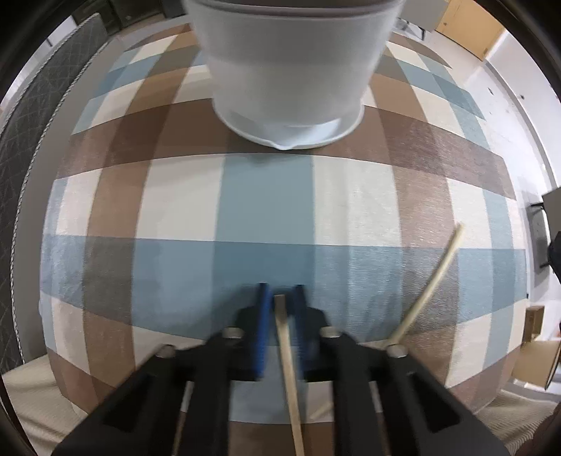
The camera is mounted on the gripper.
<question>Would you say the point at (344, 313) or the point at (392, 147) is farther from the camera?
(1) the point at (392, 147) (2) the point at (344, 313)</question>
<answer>1</answer>
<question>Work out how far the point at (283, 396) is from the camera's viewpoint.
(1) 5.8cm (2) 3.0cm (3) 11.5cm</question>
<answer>3</answer>
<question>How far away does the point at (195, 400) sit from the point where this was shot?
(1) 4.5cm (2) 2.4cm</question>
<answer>1</answer>
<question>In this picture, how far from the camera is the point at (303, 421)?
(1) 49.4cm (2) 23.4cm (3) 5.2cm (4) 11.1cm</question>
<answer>4</answer>
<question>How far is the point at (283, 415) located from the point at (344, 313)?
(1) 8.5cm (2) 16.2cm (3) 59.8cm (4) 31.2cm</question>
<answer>1</answer>
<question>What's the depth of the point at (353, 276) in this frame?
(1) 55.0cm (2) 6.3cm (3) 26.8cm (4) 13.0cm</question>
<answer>4</answer>
